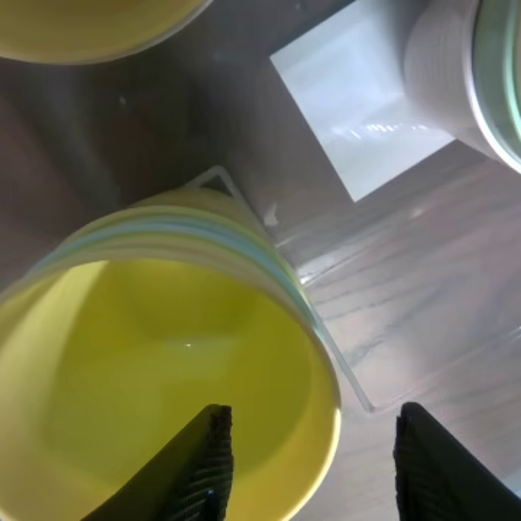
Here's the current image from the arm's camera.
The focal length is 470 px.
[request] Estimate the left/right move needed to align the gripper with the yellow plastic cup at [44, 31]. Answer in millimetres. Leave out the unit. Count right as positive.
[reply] -72
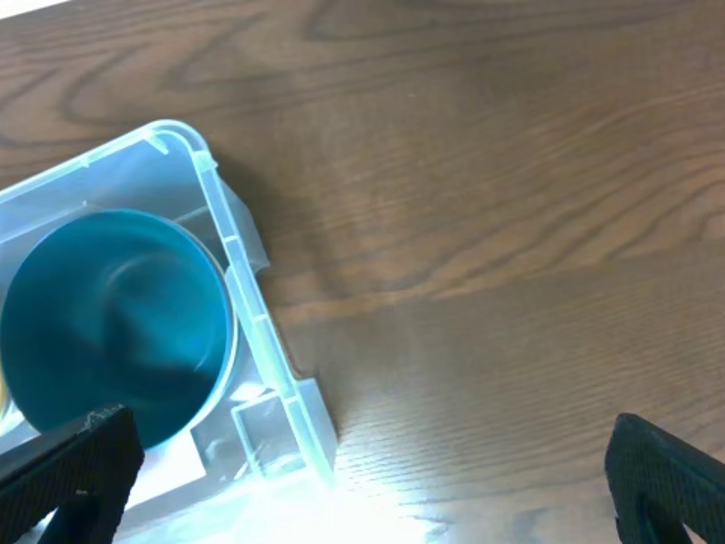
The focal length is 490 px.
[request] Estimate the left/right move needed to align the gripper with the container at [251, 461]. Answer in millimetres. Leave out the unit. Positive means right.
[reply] -98
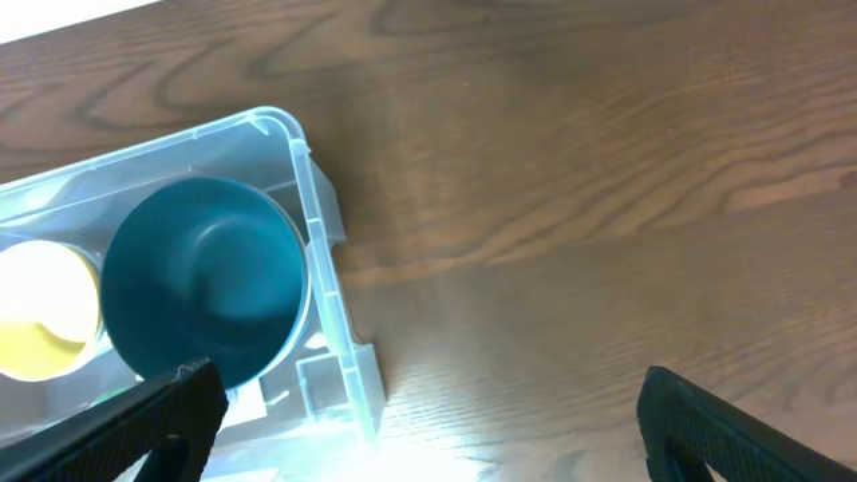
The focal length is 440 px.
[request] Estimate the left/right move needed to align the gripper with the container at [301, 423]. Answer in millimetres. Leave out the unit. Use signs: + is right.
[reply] -118
